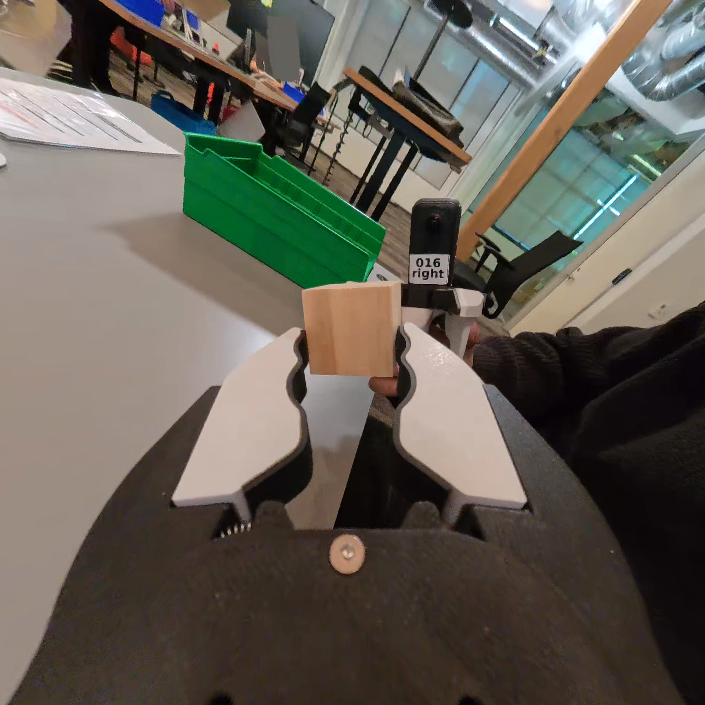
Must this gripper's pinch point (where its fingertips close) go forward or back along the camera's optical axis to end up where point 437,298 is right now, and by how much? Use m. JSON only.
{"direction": "forward", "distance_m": 0.083}

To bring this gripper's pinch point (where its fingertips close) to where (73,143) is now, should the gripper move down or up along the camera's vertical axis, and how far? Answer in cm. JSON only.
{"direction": "up", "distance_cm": 28.2}

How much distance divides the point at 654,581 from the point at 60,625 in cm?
29.8

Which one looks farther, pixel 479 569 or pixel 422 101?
pixel 422 101

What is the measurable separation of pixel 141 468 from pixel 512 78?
6766 mm

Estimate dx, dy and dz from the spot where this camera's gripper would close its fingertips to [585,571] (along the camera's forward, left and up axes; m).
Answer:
(-0.093, -0.041, -0.047)

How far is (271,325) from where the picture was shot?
355mm

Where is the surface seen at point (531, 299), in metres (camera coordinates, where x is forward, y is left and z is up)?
(3.611, -2.190, 0.652)

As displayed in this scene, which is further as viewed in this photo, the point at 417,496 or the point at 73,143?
the point at 73,143

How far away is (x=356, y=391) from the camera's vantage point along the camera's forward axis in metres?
0.348

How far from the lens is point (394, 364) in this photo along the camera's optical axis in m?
0.128

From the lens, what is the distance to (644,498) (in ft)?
0.712

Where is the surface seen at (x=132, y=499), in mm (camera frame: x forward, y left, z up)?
(62, 46, -31)

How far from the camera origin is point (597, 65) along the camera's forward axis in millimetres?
2014

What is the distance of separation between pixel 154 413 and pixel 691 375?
1.398ft

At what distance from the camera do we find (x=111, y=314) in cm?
25.4

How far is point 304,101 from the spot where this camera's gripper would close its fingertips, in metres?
3.700

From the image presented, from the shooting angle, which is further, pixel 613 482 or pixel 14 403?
pixel 613 482

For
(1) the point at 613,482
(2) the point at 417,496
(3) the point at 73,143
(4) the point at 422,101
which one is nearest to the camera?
(2) the point at 417,496

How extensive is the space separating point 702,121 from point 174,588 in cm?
478.0

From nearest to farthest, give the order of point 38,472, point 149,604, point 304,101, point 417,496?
point 149,604, point 417,496, point 38,472, point 304,101

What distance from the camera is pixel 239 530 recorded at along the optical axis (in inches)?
2.62

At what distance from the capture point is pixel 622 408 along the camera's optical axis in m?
0.278

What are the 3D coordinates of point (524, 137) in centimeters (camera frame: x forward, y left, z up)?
(476.1, -277.5, 346.1)

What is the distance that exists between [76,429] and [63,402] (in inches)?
0.90

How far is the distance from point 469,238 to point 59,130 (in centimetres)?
286.0

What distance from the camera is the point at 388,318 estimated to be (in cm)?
12.0
